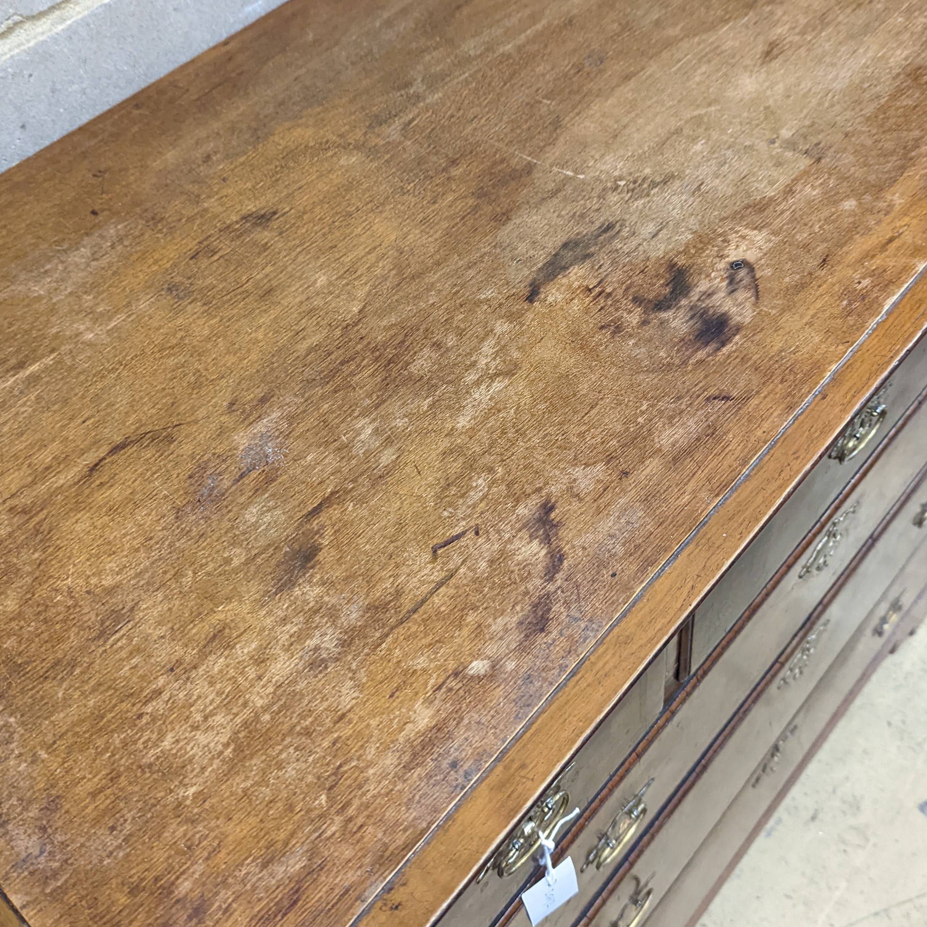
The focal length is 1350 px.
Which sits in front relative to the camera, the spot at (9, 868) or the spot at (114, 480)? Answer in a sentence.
Between the spot at (9, 868) and the spot at (114, 480), the one that comes first in depth is the spot at (9, 868).

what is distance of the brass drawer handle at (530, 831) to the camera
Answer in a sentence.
Seen from the camera, the brass drawer handle at (530, 831) lies at a depth of 0.691 metres.

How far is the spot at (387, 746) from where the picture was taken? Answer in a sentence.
The spot at (387, 746) has a depth from the camera of 0.626 metres.

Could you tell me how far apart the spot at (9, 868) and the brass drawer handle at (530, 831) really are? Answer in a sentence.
The actual distance between the spot at (9, 868) and the brass drawer handle at (530, 831) is close to 0.251 metres.

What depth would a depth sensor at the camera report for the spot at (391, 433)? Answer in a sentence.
The spot at (391, 433) sits 0.732 metres from the camera.

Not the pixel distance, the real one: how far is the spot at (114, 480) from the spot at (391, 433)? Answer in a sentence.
The direct distance between the spot at (114, 480) and the spot at (391, 433) works out to 0.152 metres.

